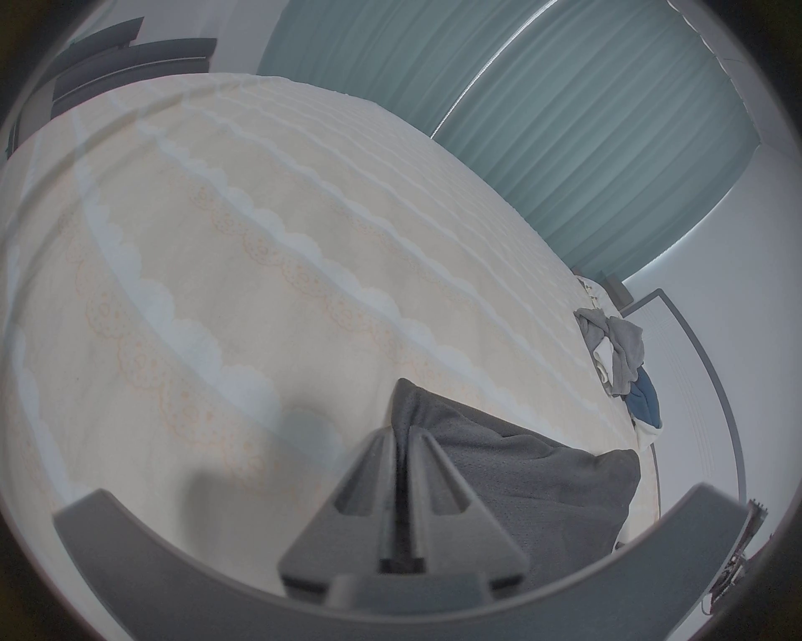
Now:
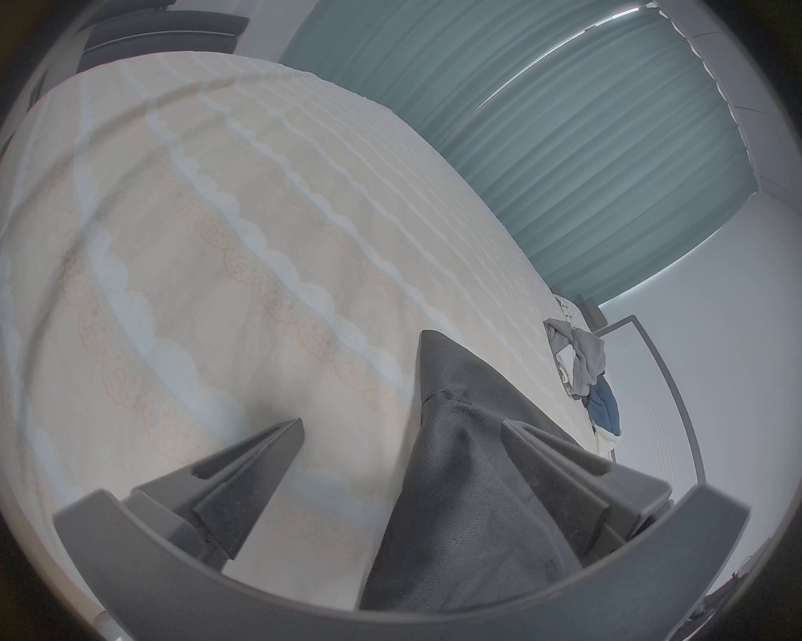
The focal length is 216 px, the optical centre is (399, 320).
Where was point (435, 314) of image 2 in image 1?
[451, 355]
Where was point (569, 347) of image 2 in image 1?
[606, 340]
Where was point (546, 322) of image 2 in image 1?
[577, 313]
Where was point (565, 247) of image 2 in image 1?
[581, 223]
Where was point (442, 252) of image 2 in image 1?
[453, 256]
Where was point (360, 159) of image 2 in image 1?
[335, 154]
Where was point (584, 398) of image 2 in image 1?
[625, 395]
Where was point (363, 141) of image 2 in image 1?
[340, 134]
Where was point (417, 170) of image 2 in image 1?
[411, 158]
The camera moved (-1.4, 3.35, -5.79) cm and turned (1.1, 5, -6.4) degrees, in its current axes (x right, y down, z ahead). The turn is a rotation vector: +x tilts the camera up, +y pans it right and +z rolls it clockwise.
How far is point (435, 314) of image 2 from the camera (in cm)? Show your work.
Match in image 1: (451, 355)
Lens distortion: small
With the camera's turn undone = (451, 355) rotated by (-1.1, -5, 6.4) degrees = (427, 363)
Disparity in y = 363 - 314 = 49 px
Pixels from centre = 363 - 320 = 43 px
Depth = (focal length * move down - pixels from centre * move ahead) / disparity = (216 * 3.35 - 43 * (-5.79)) / 49 = (723.6 - (-248.97)) / 49 = 972.57 / 49 = 19.8 cm
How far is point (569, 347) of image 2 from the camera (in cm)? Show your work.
Match in image 1: (606, 340)
Lens distortion: too large to triangulate
Depth by eye: about 45.6 cm
